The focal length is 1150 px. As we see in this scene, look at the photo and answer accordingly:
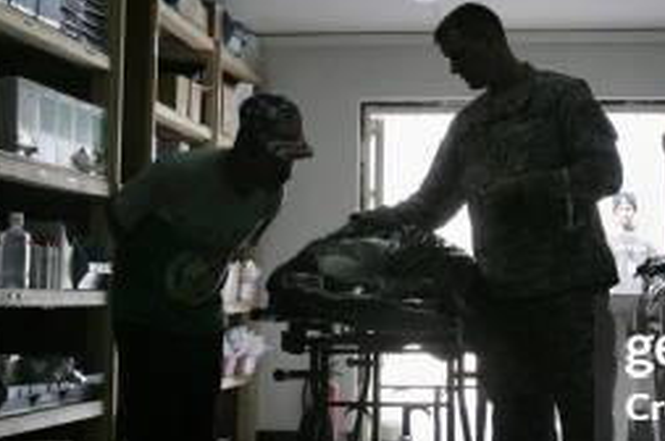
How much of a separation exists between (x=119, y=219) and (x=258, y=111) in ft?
1.77

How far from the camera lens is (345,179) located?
26.4 ft

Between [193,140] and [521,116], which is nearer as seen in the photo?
[521,116]

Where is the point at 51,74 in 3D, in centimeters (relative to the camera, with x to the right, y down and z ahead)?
(-124, -65, 524)

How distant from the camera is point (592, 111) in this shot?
344 cm

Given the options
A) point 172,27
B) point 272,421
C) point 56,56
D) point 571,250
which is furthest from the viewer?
point 272,421

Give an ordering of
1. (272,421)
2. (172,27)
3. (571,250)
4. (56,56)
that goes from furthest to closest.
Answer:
(272,421), (172,27), (56,56), (571,250)

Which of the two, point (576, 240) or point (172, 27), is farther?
point (172, 27)

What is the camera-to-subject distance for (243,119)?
11.7ft

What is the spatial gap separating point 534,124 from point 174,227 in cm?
115

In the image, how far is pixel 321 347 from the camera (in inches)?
144

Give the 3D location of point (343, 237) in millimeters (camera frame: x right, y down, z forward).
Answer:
(36, 54, 3709)

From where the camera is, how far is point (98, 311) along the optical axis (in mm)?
4995

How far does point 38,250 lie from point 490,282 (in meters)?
1.85

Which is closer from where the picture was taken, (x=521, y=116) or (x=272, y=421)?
(x=521, y=116)

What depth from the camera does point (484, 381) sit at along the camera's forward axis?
359 cm

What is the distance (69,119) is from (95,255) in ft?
1.96

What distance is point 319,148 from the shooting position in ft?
26.5

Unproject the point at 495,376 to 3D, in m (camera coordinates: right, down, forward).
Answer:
(0.51, 0.49, 3.55)

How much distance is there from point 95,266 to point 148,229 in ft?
4.39

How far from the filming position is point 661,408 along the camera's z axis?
3715mm

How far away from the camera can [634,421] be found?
133 inches

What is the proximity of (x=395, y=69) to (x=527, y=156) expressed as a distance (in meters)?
4.65
